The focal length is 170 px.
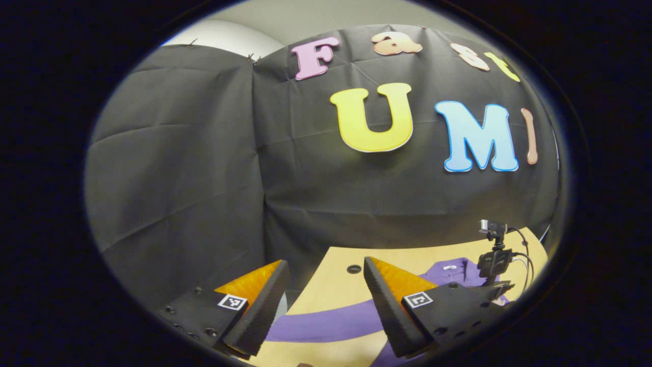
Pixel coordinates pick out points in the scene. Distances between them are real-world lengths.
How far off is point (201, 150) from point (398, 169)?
2.775 ft

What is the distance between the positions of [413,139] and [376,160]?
0.178 m

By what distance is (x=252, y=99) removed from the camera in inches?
30.49

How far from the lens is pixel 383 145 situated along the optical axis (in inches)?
22.58

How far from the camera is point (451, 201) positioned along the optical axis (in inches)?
19.19

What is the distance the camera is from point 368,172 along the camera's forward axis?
2.043 ft

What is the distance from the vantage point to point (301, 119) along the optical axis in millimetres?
697

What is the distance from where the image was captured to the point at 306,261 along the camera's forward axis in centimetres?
88.7

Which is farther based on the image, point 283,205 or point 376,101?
point 283,205

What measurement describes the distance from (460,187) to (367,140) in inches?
16.74

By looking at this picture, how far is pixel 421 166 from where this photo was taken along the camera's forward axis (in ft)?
1.740

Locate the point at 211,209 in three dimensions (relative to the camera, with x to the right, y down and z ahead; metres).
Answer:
(-0.526, 0.113, 0.607)

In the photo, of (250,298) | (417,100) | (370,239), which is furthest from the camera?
(370,239)

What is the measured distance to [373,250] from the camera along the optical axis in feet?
2.074

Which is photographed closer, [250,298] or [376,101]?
[250,298]

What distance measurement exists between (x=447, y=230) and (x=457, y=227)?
1.81 inches

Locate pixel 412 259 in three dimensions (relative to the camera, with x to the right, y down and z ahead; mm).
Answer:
(343, 318, 518)

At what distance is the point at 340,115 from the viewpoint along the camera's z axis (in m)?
0.626

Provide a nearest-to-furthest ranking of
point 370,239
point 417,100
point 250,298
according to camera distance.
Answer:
1. point 250,298
2. point 417,100
3. point 370,239

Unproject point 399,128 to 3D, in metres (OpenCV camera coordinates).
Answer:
(0.277, -0.255, 0.533)

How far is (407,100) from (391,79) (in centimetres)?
13.7

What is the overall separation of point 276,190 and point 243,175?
0.206 m
